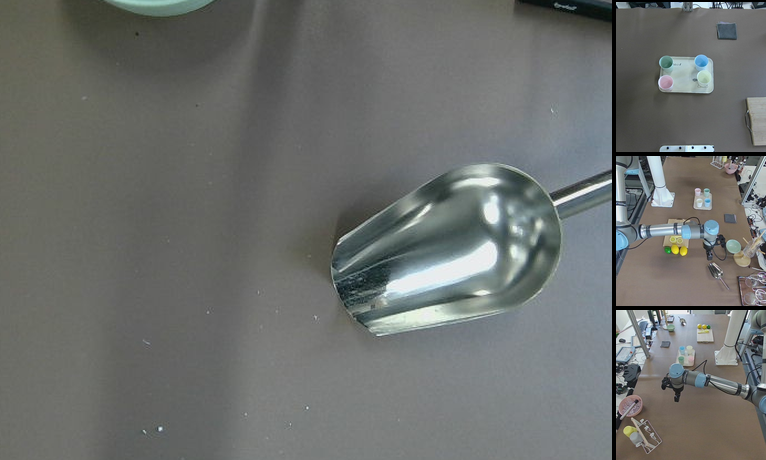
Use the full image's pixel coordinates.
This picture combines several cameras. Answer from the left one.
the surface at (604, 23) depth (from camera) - 0.37 metres
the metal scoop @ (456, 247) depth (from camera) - 0.34 metres
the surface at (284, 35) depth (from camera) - 0.37 metres
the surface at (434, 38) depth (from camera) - 0.37 metres
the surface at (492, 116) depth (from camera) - 0.37 metres
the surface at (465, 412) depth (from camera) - 0.36 metres
